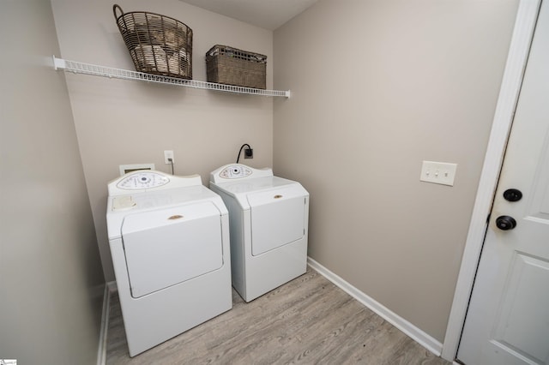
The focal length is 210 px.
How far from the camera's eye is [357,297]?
177 centimetres

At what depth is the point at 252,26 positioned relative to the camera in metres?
2.13

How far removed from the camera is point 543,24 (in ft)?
2.86

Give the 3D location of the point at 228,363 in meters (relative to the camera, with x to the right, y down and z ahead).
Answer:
(-0.28, 1.09, 1.27)

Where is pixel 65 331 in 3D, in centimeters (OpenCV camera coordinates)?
(-82, 58, 83)

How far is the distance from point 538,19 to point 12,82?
6.56ft

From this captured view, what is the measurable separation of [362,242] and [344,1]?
71.8 inches

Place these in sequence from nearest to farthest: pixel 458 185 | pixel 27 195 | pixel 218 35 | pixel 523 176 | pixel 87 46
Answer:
pixel 27 195 < pixel 523 176 < pixel 458 185 < pixel 87 46 < pixel 218 35

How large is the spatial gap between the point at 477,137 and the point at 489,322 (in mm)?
994

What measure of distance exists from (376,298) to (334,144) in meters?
1.27

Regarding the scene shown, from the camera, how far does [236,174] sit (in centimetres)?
204

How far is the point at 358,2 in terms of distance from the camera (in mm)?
1468

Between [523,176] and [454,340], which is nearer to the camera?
[523,176]

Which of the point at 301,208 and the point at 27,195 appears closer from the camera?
the point at 27,195

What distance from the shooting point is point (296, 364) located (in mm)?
1275

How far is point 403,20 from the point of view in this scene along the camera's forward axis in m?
1.26

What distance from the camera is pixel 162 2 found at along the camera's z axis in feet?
5.45

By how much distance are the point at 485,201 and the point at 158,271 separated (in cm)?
182

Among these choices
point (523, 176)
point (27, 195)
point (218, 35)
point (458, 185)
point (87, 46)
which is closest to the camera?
point (27, 195)

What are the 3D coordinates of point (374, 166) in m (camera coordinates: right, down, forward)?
(0.72, -0.11, 1.53)

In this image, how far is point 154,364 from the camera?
1.27m

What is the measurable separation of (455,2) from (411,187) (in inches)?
38.5

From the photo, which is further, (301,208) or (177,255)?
(301,208)
